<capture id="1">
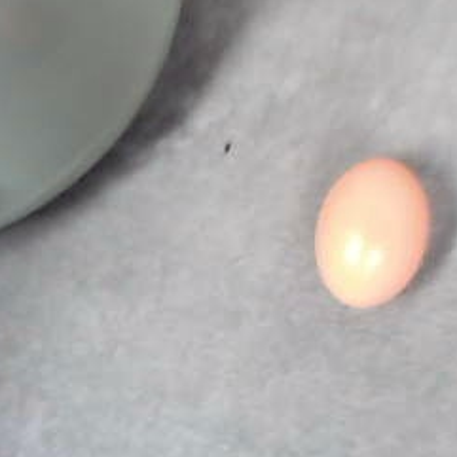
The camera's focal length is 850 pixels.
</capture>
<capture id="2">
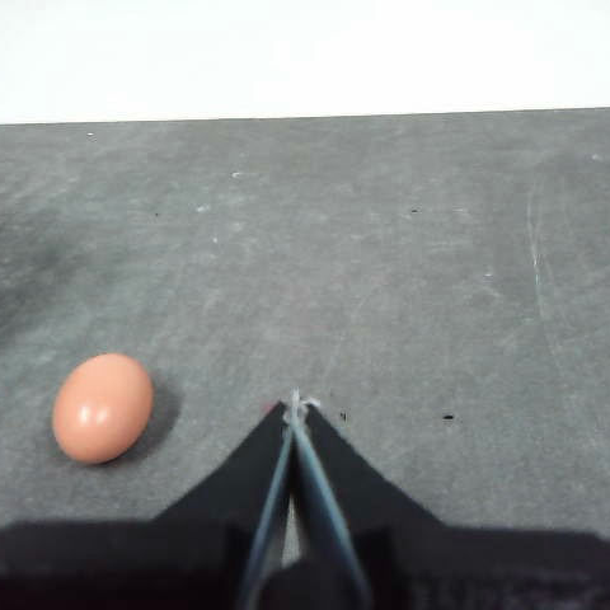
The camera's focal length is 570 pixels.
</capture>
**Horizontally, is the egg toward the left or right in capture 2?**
Left

